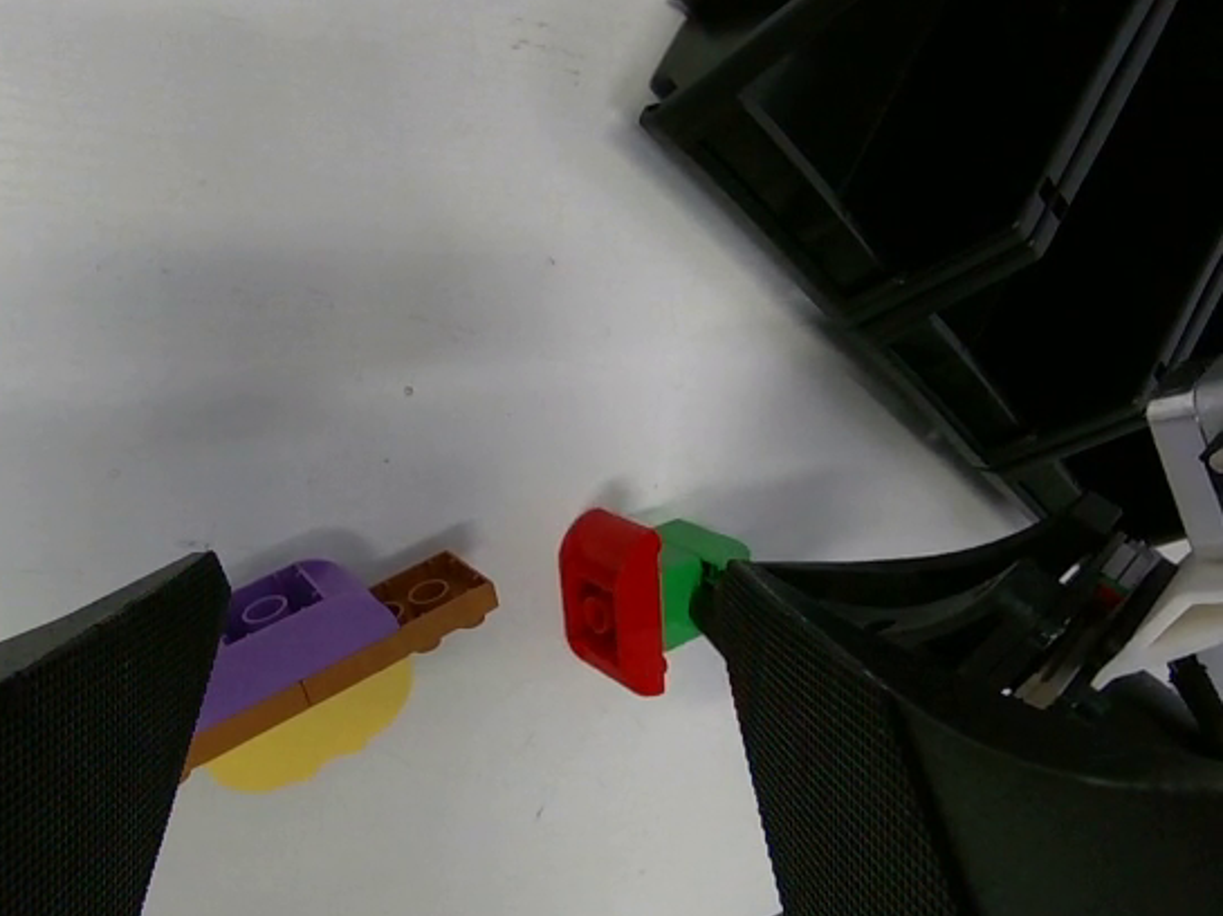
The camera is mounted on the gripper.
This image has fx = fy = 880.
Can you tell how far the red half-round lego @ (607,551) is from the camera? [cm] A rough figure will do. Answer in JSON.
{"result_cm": 30}
